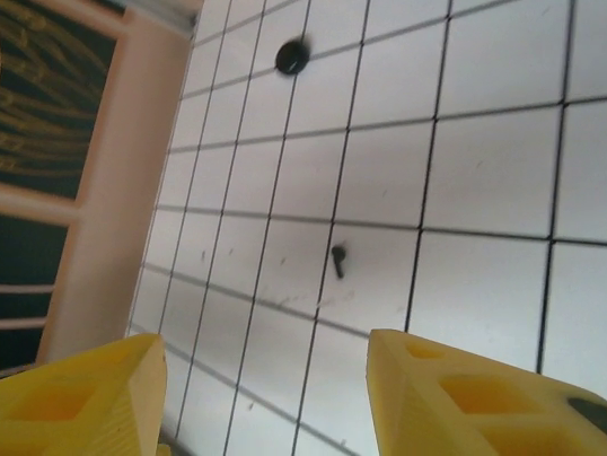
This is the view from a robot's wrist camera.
Scanning the gripper right-to-left across the camera view, does it line up with the tiny black earbud at (x=339, y=257) after or before crossing where it is now?
before
Of the gripper's right or left sides in the wrist camera view, which one lacks the tiles at (x=482, y=198)?
left
To reach the tiny black earbud at (x=339, y=257) starting at the tiles at (x=482, y=198), which would be the wrong way to move in the image, left or right?
right
